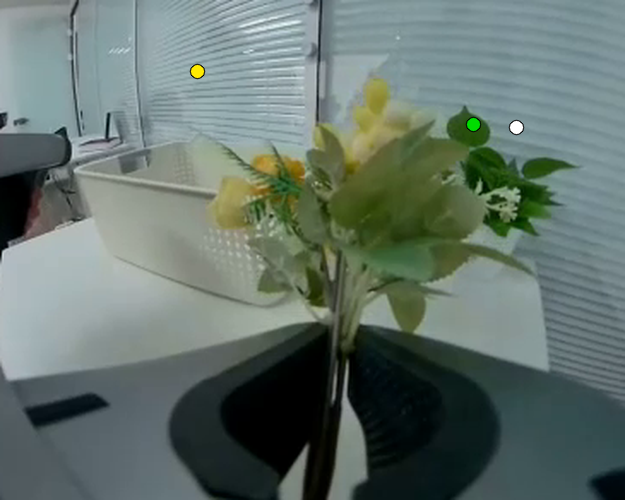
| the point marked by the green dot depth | 23.8 centimeters |
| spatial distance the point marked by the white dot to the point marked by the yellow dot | 87.7 centimeters |
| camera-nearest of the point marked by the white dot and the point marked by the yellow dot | The point marked by the white dot |
